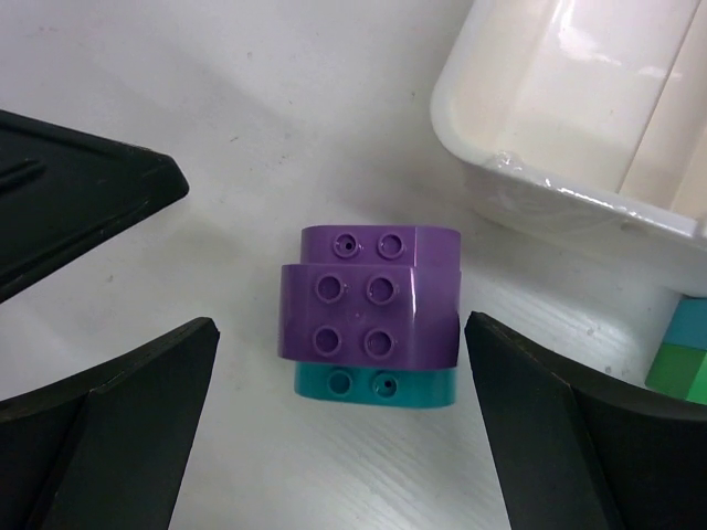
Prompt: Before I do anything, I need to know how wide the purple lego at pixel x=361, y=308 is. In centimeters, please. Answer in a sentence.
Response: The breadth of the purple lego at pixel x=361, y=308 is about 5.8 cm.

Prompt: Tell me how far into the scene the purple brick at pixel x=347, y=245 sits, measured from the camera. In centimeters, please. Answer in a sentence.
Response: The purple brick at pixel x=347, y=245 lies at roughly 15.5 cm from the camera.

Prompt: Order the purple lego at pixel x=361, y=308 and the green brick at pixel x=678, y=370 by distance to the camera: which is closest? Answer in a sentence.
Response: Comparing the purple lego at pixel x=361, y=308 with the green brick at pixel x=678, y=370, the nearer to the camera is the purple lego.

